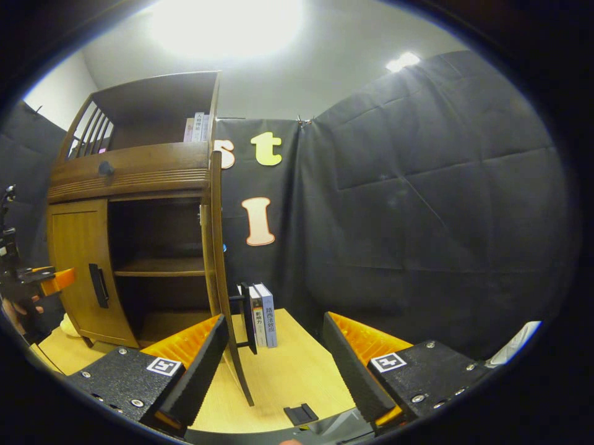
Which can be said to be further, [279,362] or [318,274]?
[318,274]

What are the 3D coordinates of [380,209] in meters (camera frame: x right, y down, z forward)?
(0.298, -0.051, 0.659)

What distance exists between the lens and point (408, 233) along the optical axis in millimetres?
547

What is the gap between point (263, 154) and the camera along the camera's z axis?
1.242 m

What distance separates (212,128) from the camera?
473 millimetres

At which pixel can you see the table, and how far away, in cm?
(291, 371), 43.3 cm

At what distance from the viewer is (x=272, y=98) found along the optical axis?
135.4cm

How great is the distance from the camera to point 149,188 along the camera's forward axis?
37.9 cm

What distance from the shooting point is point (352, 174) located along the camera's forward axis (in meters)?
0.802

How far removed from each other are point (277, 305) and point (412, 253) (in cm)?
95.2

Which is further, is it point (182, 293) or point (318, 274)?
point (318, 274)

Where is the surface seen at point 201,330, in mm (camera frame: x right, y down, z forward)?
(-65, 87, 108)

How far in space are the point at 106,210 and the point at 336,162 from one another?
0.936m

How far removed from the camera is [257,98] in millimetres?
1316

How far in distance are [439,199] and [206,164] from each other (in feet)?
2.080

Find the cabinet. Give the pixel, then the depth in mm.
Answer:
(136, 185), 363 mm

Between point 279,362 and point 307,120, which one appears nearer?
point 279,362

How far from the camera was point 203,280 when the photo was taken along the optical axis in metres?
0.765

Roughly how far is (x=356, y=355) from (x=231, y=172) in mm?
1248
